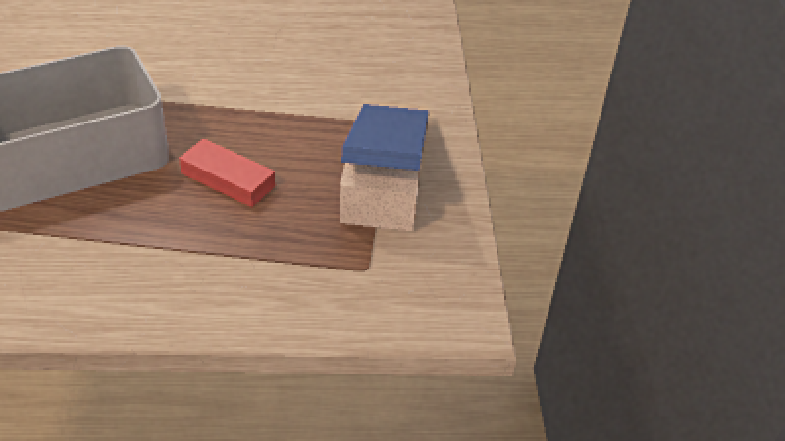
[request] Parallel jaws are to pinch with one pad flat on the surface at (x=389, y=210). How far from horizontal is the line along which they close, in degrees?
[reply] 0 deg
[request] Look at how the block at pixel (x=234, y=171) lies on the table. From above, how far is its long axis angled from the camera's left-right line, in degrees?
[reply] 31 deg
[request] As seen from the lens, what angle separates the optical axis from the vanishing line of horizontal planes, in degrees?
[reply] 43 deg
